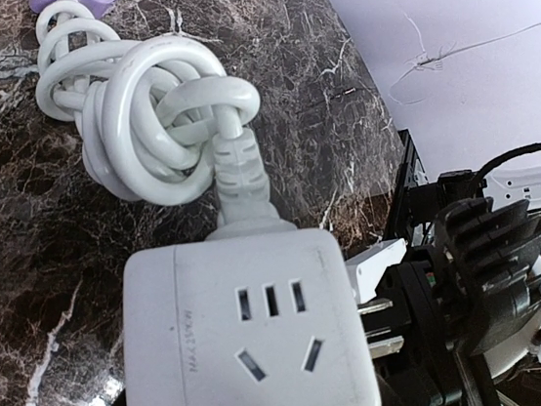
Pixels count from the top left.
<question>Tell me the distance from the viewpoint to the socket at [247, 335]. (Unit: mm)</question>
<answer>71</answer>
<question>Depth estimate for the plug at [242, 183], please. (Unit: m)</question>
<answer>0.100</answer>
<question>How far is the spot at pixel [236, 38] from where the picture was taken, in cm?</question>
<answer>28.1</answer>
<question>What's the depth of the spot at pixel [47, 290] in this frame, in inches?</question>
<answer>5.2</answer>
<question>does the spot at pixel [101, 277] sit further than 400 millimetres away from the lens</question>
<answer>no</answer>
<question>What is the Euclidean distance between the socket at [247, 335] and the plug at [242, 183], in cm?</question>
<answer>4.6</answer>
